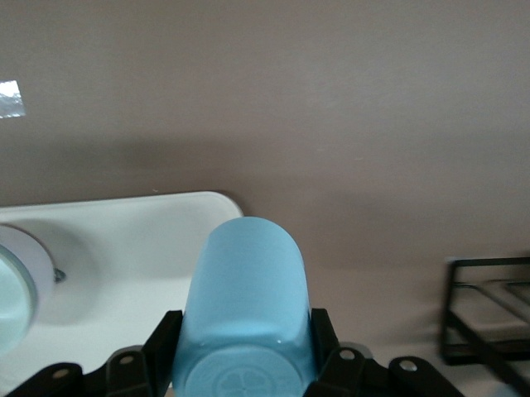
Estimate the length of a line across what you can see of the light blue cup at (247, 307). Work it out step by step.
Physical size: about 5.5 cm
Endpoints: (186, 307), (309, 307)
Size in pixels = 309 - 186 = 123 px
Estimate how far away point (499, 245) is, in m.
0.343
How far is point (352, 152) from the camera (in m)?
0.308
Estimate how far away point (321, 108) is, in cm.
29.6
